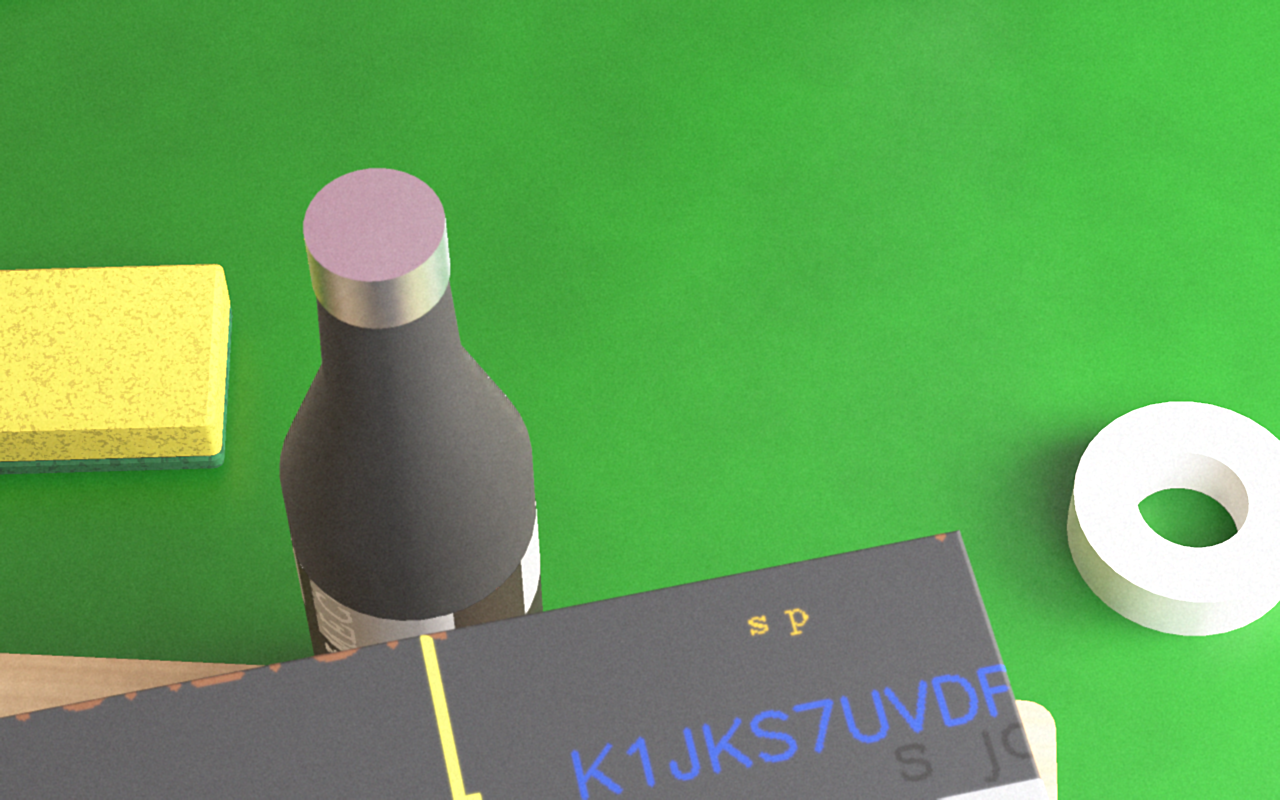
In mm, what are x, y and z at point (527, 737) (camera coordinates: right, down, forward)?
(-19, 57, 505)

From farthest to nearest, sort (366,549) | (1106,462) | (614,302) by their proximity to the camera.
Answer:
(614,302)
(1106,462)
(366,549)

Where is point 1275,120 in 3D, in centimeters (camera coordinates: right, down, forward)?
(20.0, -8.8, 94.3)

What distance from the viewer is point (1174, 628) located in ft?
2.749

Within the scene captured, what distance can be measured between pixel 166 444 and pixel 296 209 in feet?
0.333

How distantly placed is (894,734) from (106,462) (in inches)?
16.37

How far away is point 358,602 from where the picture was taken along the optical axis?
2.325ft

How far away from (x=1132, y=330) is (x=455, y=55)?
0.768 ft

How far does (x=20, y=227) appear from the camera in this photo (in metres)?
0.923

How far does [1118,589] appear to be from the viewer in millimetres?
836

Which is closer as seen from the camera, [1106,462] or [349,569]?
[349,569]

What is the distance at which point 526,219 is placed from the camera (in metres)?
0.924

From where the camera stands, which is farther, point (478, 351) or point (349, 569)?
point (478, 351)

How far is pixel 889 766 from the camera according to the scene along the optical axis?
0.501 meters

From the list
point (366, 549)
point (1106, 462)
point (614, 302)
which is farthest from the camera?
point (614, 302)

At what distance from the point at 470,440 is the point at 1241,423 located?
0.902 ft

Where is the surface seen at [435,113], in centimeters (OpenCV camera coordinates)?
(-6.5, -9.1, 94.7)

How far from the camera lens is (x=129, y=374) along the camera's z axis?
0.861 metres

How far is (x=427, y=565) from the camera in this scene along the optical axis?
692 mm

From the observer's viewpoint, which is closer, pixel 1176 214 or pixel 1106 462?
pixel 1106 462

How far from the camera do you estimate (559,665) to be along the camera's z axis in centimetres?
51.2

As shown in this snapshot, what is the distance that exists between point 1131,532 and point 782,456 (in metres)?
0.105

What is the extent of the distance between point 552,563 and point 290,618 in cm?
7.6
